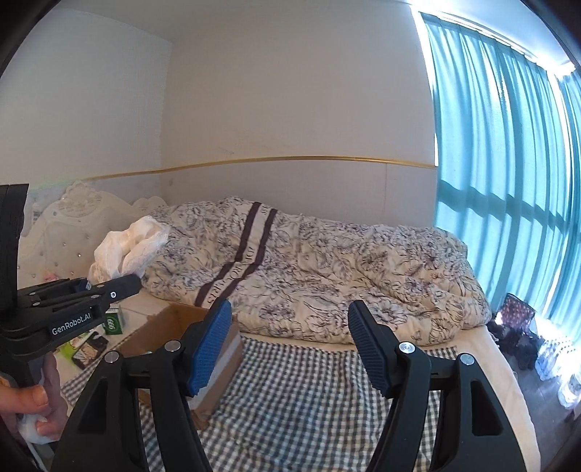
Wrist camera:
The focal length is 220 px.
Give me the range from the camera to the spot at pixel (x=280, y=173). No need to be exact.

1317 mm.

Which is at a greater distance from the camera, the spot at pixel (x=151, y=188) or the spot at pixel (x=193, y=227)?

The spot at pixel (x=151, y=188).

the depth at the spot at pixel (x=469, y=166)? No need to be exact.

1016 mm.

Estimate the distance that separates the spot at pixel (x=230, y=398) and the spot at pixel (x=218, y=235). No need to be exact.

712 mm.

Depth of the spot at pixel (x=230, y=398) from the viewer? No need to be exact.

418 mm.

